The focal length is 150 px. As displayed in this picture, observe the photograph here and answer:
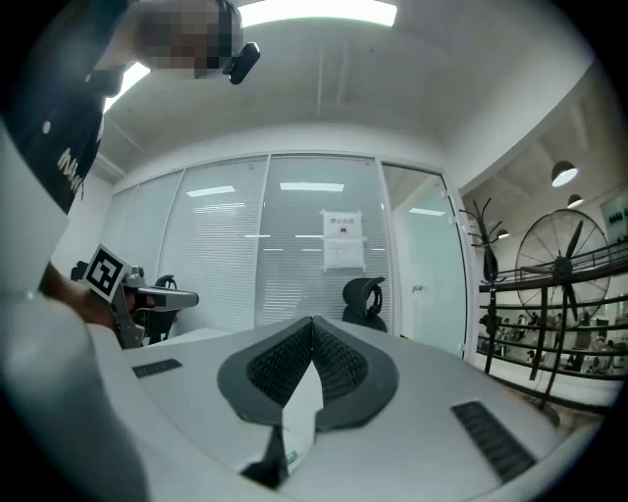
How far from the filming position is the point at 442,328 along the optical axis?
1.111 m

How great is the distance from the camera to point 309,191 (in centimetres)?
122.0

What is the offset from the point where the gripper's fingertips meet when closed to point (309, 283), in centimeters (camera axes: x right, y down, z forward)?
(-3.3, 21.2, 95.2)

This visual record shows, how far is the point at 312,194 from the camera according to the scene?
1.213m

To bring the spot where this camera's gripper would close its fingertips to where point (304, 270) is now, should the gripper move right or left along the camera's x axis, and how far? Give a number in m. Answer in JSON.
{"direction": "left", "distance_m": 0.069}

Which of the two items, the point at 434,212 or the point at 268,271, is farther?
the point at 434,212

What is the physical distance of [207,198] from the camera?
1.207 meters

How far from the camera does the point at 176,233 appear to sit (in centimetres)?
112.2

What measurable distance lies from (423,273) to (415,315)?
0.616 metres

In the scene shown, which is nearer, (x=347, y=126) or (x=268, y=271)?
(x=268, y=271)

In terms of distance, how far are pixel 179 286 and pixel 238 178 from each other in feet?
3.699

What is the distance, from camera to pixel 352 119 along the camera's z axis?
1452 mm

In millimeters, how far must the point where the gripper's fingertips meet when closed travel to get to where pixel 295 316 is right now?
1011

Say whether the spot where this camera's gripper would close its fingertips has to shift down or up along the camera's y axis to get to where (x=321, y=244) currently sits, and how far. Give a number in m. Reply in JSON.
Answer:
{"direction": "up", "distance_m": 0.073}

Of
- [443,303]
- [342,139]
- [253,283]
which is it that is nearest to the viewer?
[253,283]

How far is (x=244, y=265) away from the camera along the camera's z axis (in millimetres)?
1075

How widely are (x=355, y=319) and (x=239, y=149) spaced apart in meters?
1.854

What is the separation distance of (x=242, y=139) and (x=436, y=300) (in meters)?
2.694

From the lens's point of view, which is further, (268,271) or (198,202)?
(198,202)

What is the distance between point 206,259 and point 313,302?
94.0cm

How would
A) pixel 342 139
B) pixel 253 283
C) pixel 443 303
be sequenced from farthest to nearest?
1. pixel 342 139
2. pixel 443 303
3. pixel 253 283

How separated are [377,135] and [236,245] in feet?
6.115

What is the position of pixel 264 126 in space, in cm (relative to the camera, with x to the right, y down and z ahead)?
(-59.4, -141.5, 141.8)

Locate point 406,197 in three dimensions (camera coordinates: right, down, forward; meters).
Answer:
(0.893, -0.486, 1.280)

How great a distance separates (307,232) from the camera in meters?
1.140

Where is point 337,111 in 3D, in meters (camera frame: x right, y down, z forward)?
(0.276, -1.713, 1.475)

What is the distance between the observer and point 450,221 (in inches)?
49.37
